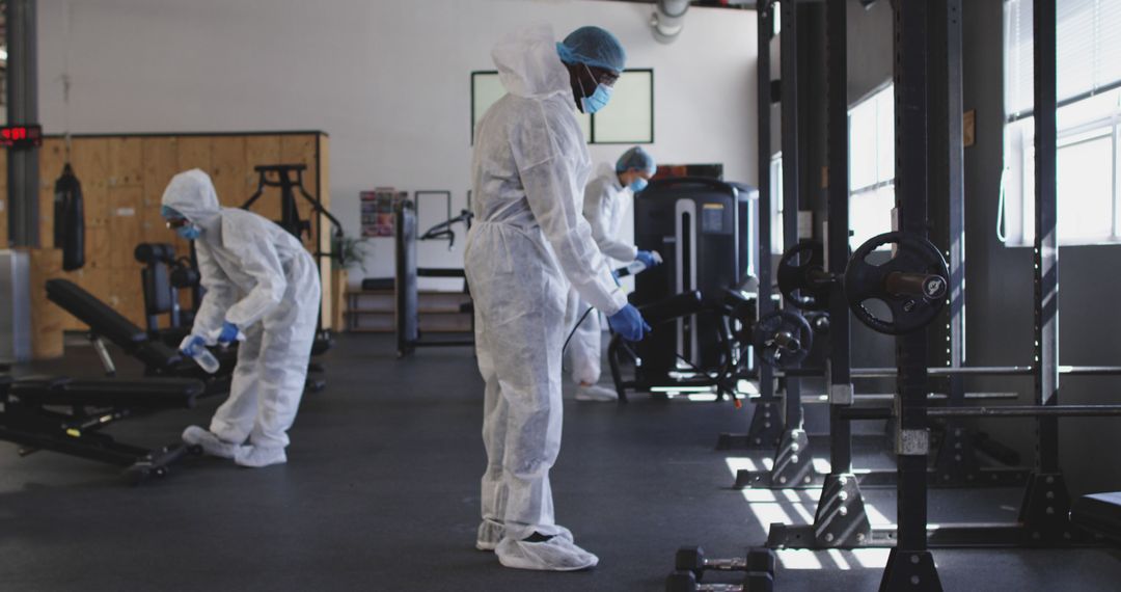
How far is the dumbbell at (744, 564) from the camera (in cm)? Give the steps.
Edges: (674, 561), (775, 561)
Actual size ≈ 26.1 cm
Size in pixels = 775 − 674 = 101 px
Focal length ≈ 980 px
Depth = focal length × actual size ÷ size in pixels = 980 × 26.1 ÷ 101 = 253.2 cm
